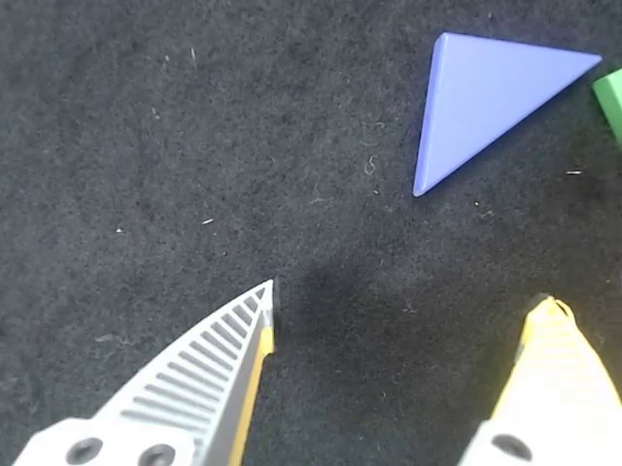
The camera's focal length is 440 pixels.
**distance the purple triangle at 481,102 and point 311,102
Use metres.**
Roughly 0.050 m.

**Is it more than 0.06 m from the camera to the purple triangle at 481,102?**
yes

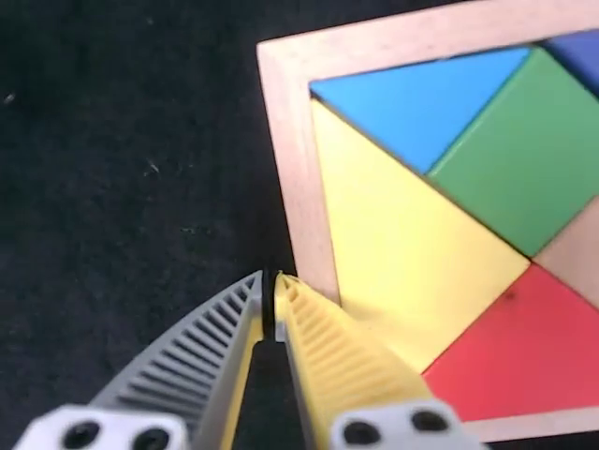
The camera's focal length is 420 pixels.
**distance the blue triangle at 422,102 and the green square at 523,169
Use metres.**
Roughly 0.030 m.

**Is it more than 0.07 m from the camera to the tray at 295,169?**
yes

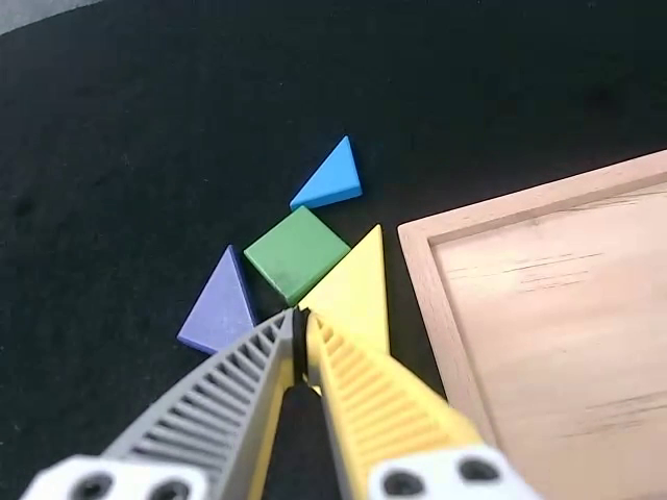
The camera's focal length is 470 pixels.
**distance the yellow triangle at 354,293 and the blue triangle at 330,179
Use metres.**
Roughly 0.060 m.

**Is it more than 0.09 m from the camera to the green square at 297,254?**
yes

